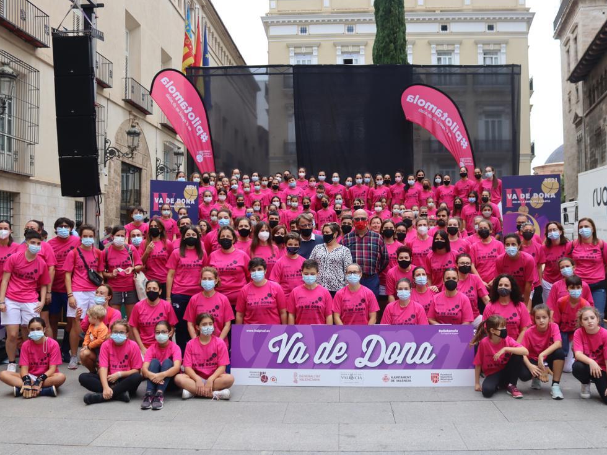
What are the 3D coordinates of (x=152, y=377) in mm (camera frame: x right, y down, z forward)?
(-1586, 1577, 6247)

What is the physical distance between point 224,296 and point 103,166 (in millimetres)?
15952

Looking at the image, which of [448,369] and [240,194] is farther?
[240,194]

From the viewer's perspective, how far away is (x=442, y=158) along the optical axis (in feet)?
59.4

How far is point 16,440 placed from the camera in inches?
203

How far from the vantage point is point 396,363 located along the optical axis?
683cm

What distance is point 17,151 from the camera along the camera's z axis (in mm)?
15970

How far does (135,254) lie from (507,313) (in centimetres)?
513

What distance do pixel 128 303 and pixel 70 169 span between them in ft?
8.11

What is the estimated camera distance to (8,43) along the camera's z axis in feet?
50.6

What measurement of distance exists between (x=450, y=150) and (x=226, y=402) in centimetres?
1291

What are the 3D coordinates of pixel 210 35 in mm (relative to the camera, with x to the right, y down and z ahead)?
(-6252, -12891, 40162)

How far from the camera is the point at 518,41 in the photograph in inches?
1810

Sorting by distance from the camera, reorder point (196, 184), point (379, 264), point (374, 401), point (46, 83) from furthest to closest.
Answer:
1. point (46, 83)
2. point (196, 184)
3. point (379, 264)
4. point (374, 401)

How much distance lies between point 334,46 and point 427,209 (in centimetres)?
3822

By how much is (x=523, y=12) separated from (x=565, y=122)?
17093 millimetres

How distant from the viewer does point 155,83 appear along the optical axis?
15902mm

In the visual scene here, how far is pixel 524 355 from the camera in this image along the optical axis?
6.37 metres

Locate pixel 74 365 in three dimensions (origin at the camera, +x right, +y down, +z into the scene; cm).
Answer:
(-301, 182, 787)

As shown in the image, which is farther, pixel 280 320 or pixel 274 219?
pixel 274 219

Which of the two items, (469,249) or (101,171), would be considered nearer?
(469,249)

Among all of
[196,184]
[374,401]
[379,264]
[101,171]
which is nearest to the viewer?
[374,401]

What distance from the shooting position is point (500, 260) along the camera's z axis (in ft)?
26.5
